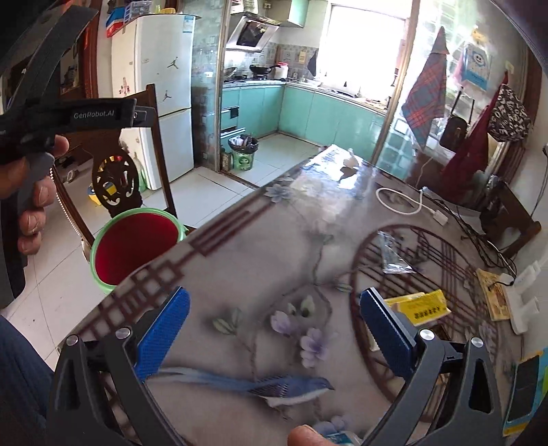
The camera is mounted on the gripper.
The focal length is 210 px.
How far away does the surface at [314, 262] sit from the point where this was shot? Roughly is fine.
That's 32 centimeters.
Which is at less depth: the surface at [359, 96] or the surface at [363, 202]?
It's the surface at [363, 202].
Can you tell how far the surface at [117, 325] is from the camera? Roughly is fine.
Depth: 20 centimeters.
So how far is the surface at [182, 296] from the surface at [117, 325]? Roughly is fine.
Roughly 20 centimeters.
